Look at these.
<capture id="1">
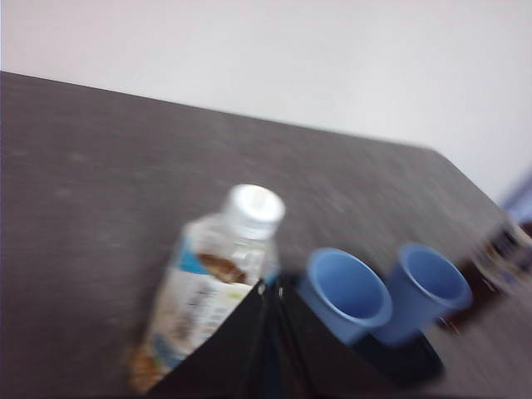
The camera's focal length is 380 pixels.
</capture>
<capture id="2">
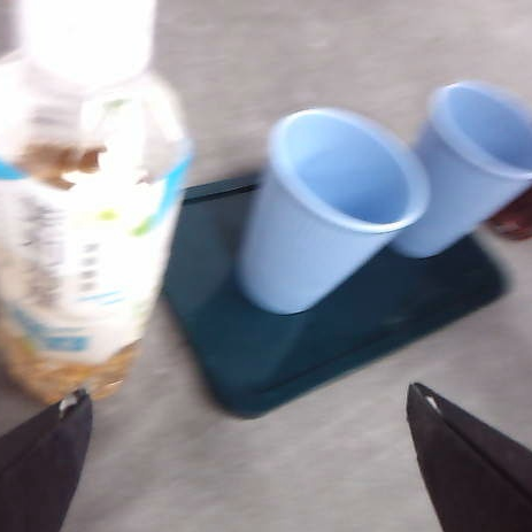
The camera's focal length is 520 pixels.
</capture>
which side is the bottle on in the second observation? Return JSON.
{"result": "left"}
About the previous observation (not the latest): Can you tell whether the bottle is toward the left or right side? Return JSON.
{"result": "right"}
